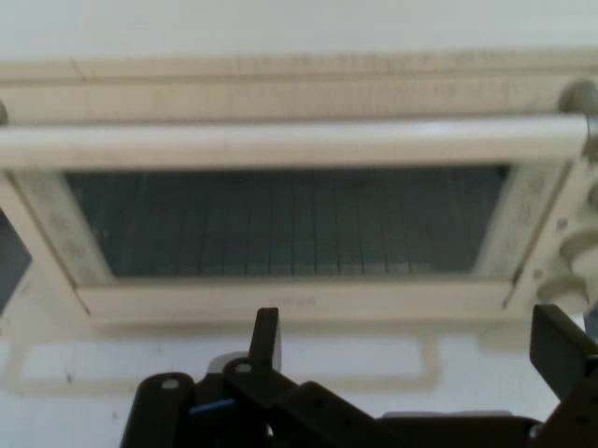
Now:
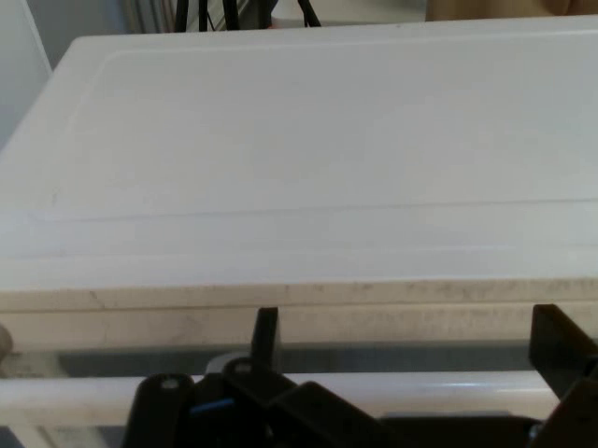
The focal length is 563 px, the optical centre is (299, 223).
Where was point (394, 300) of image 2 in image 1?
[329, 76]
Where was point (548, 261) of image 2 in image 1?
[460, 40]
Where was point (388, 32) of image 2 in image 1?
out of view
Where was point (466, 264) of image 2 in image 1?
[391, 43]
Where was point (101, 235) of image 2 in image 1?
[72, 20]
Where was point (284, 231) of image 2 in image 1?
[235, 19]
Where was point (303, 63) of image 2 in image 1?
out of view
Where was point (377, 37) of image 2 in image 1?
out of view
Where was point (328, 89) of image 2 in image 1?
out of view
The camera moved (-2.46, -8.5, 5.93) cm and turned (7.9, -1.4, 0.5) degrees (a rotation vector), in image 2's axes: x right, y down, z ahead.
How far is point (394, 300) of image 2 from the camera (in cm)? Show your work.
Match in image 1: (329, 76)
Lens distortion: small
Without the rotation = (329, 76) rotated by (-7.9, 1.4, -0.5) degrees = (341, 156)
Parallax in y = 156 - 300 = -144 px
Pixels from centre = 156 - 223 = -67 px
Depth = (focal length × move down - pixels from centre × move ahead) / parallax = (563 × (-8.5) - (-67) × 5.93) / (-144) = (-4785.5 - (-397.31)) / (-144) = -4388.19 / (-144) = 30.5 cm
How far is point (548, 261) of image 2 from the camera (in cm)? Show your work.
Match in image 1: (460, 40)
Lens distortion: small
Without the rotation = (460, 40) rotated by (-7.9, 1.4, -0.5) degrees = (468, 120)
Parallax in y = 120 - 261 = -141 px
Pixels from centre = 120 - 223 = -103 px
Depth = (focal length × move down - pixels from centre × move ahead) / parallax = (563 × (-8.5) - (-103) × 5.93) / (-141) = (-4785.5 - (-610.79)) / (-141) = -4174.71 / (-141) = 29.6 cm
